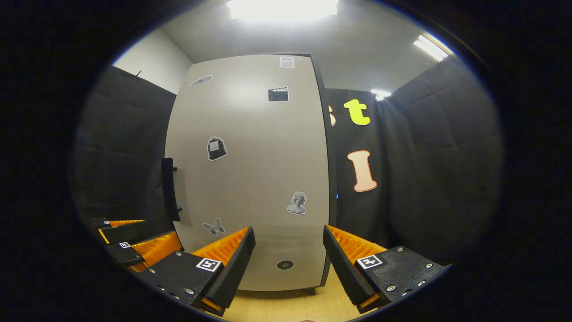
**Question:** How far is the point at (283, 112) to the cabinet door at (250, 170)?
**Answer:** Around 5.6 in.

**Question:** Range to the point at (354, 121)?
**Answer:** Around 36.6 in.

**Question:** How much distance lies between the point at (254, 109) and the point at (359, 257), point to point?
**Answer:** Around 11.5 in.

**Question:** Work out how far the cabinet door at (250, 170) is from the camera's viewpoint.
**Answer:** Around 9.3 in.

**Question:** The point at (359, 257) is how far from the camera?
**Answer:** Around 3.0 in.

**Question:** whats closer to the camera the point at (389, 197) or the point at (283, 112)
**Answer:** The point at (283, 112).

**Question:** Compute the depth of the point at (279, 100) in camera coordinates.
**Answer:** Around 10.5 in.

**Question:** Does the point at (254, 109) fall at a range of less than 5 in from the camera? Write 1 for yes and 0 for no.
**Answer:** 0

